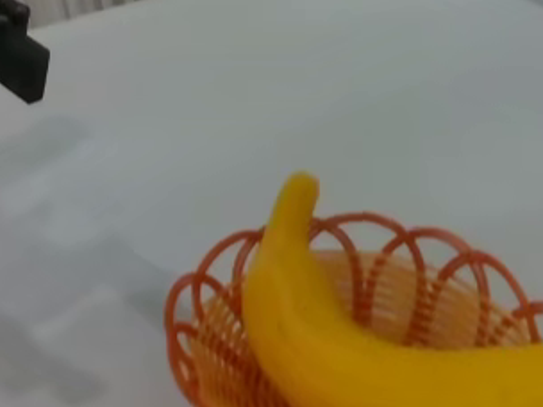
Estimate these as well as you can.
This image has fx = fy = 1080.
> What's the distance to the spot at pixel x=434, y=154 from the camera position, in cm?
About 54.3 centimeters
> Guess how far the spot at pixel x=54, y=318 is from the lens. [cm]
About 46.0 centimeters
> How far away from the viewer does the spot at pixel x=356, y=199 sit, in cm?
About 51.6 centimeters
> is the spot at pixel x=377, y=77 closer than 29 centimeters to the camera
No
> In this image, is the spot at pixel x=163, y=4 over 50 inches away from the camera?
No
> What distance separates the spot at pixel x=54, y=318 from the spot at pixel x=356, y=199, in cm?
About 15.2 centimeters
